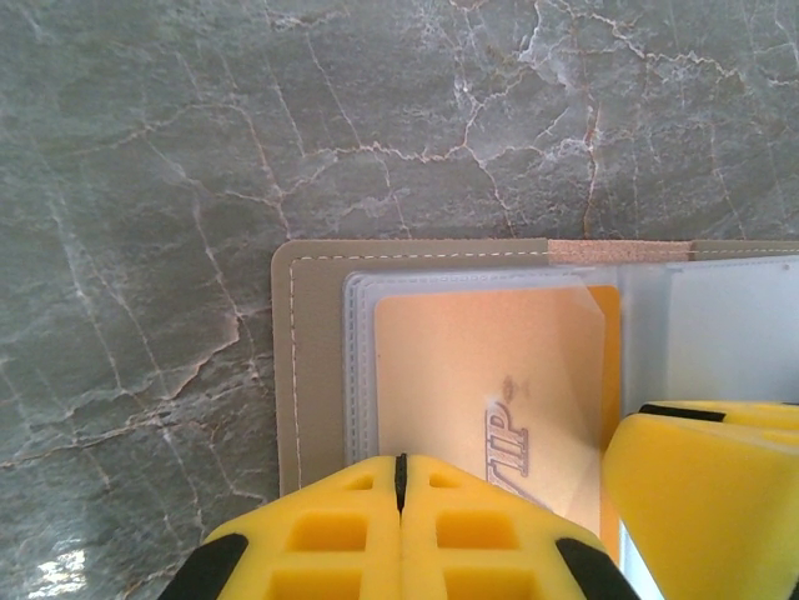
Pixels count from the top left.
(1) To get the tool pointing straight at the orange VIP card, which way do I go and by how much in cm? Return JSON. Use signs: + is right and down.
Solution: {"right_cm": 2.0, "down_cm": -1.2}
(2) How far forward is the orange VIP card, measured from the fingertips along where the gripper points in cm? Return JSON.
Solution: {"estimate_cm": 1.7}
